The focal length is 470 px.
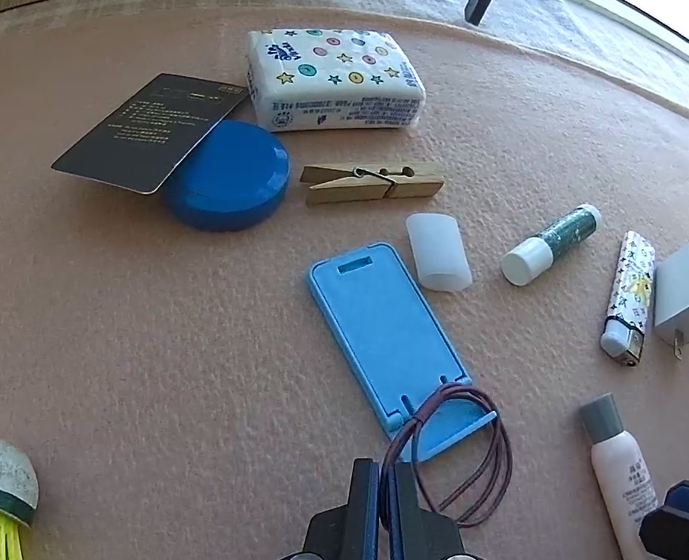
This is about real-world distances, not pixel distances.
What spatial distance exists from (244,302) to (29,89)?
6.86 inches

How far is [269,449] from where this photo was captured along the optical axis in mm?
135

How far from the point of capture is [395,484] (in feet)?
0.334

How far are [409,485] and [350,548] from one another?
0.026 m

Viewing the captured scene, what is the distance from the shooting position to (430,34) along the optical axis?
28.0 centimetres

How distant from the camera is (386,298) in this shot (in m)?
0.166

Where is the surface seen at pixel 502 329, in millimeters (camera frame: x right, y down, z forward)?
(63, 19, 177)

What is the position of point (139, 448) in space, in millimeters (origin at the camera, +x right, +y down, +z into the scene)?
(-64, 49, 125)

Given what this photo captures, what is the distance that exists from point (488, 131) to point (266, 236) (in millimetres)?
143

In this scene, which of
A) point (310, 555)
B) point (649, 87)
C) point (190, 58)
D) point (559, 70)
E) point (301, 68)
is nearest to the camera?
point (310, 555)

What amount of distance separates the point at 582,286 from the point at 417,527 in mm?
161

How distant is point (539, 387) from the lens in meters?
0.168

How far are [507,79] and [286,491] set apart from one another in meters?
0.278

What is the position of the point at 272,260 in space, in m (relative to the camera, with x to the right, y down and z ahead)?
(-0.026, -0.007, 0.168)

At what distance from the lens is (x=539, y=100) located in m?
0.275

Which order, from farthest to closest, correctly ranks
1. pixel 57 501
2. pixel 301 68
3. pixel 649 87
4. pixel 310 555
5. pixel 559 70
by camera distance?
1. pixel 649 87
2. pixel 559 70
3. pixel 301 68
4. pixel 57 501
5. pixel 310 555

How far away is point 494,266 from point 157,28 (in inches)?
8.93

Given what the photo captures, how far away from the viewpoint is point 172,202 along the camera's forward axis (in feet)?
0.525

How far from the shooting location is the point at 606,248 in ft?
0.722

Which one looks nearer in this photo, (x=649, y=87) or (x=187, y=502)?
(x=187, y=502)

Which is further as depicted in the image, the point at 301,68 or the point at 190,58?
the point at 190,58

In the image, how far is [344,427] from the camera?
0.144 metres

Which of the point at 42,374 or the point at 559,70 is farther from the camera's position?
the point at 559,70
